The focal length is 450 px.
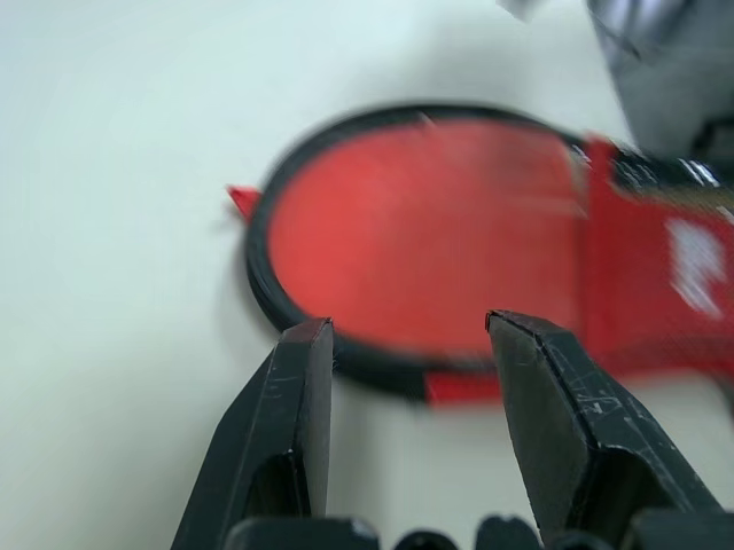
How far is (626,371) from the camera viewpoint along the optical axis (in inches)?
5.89

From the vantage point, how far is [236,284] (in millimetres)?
192

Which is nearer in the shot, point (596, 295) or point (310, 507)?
point (310, 507)

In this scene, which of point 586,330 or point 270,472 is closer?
point 270,472

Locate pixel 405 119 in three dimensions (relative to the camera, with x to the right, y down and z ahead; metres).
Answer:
(0.021, -0.085, 0.242)

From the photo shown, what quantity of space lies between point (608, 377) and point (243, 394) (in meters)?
0.06

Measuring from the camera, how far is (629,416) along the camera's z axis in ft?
0.21

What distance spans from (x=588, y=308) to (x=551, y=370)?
10.3 centimetres

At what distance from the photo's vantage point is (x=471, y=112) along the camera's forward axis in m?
0.24

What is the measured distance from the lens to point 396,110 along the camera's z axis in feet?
0.81

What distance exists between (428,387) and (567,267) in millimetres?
76

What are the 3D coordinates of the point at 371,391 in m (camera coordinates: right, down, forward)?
(0.002, 0.039, 0.156)

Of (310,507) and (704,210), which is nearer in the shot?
(310,507)

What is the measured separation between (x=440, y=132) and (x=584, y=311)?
120 millimetres

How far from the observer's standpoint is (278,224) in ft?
0.64

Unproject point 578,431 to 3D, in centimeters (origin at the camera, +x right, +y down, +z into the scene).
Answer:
(3.0, 2.2, 6.3)

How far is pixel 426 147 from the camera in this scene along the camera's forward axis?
22.7 centimetres

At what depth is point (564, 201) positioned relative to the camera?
0.650 ft

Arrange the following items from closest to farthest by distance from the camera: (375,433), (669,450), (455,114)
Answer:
(669,450) → (375,433) → (455,114)

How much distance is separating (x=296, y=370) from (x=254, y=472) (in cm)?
1.8

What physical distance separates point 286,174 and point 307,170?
0.035 ft

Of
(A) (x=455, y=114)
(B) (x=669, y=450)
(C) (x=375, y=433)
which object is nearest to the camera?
(B) (x=669, y=450)

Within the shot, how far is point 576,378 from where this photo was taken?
2.74 inches
